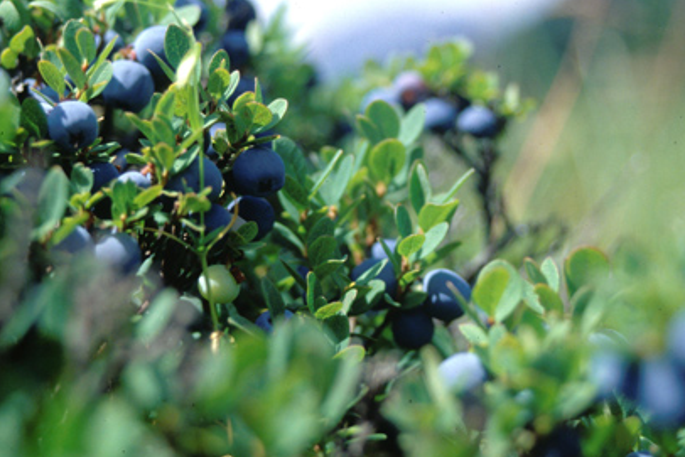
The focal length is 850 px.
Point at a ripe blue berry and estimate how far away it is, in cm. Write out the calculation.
Pixel: (258, 172)
Edges: (233, 177), (284, 167)
Size in pixels = √((284 − 233)² + (177 − 167)²) = 52 px
True size ≈ 1.0 cm
Depth = focal length × true size ÷ size in pixels = 850 × 1.0 ÷ 52 = 16.3 cm
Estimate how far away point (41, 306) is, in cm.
11.4
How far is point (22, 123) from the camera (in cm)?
16.2
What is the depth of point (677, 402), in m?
0.112
